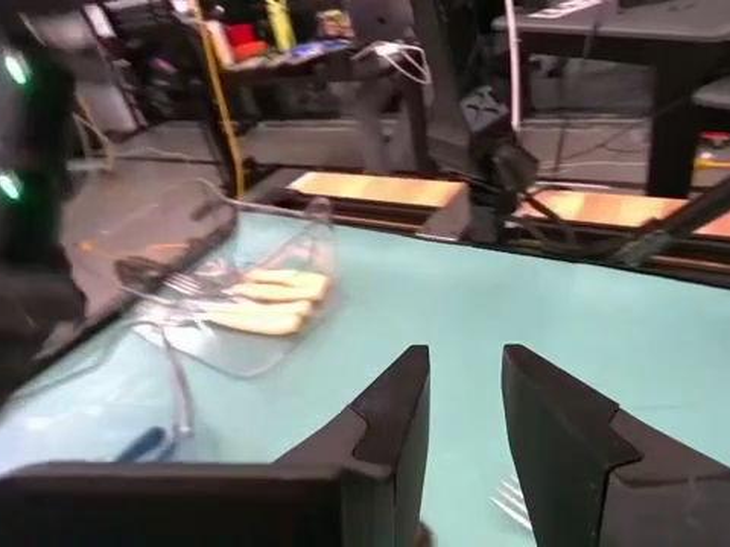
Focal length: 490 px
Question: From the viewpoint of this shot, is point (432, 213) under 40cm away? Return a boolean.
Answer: false

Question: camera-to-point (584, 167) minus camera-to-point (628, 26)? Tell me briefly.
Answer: Taking point (628, 26) as the reference, point (584, 167) is farther away by 186.6cm.

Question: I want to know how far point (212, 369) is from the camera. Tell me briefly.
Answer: The distance from the camera to point (212, 369) is 48.5cm.

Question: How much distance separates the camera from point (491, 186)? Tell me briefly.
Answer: The depth of point (491, 186) is 48.0cm.

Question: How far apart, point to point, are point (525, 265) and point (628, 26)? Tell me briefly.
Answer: The actual distance between point (525, 265) and point (628, 26) is close to 47.7cm.

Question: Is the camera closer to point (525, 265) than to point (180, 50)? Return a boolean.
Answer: true

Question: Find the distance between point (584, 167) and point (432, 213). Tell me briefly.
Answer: As the crow flies, point (584, 167) to point (432, 213) is 229.9cm.

